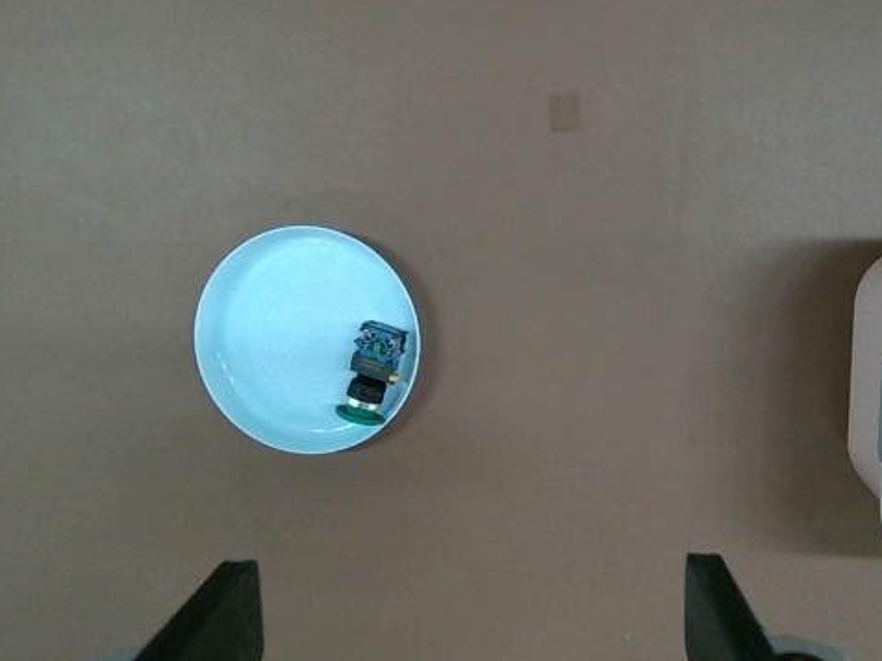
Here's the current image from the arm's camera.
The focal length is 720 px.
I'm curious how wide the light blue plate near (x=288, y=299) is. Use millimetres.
About 183 mm
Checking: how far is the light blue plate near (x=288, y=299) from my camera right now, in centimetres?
About 58.8 cm
